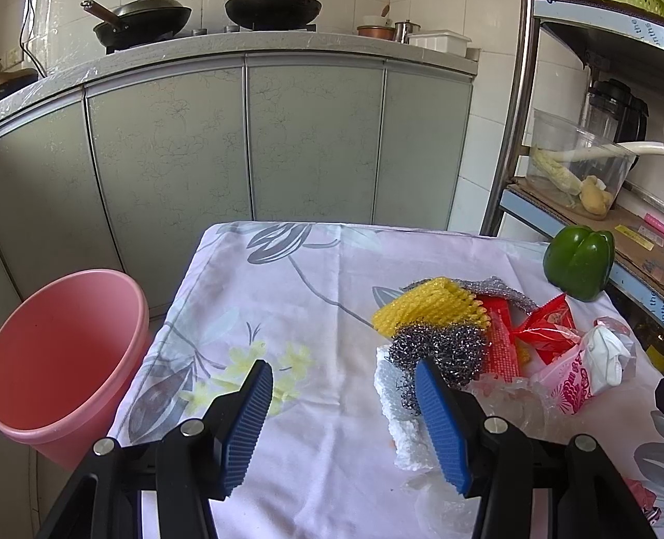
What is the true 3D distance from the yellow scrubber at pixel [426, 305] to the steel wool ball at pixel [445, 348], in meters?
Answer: 0.031
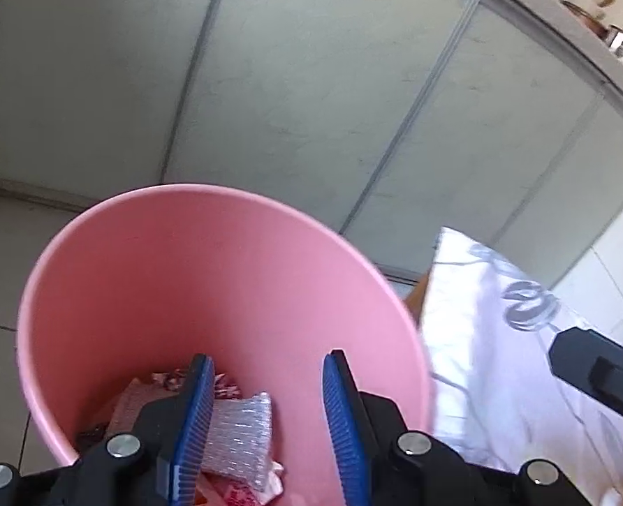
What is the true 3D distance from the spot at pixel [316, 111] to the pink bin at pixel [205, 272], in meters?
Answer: 0.504
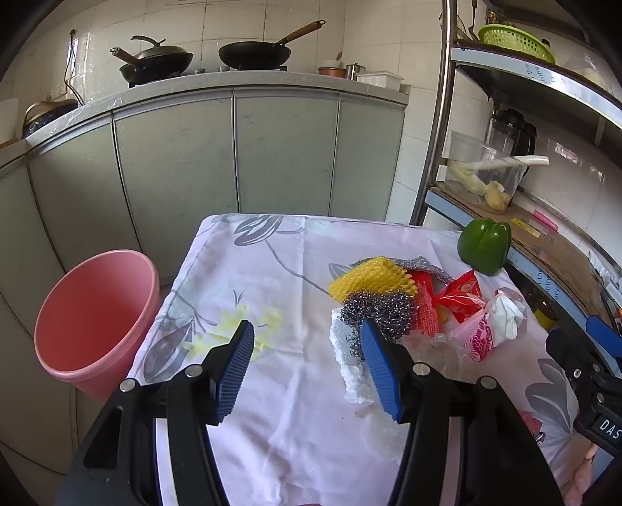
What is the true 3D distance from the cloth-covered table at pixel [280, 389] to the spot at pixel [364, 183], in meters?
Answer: 1.025
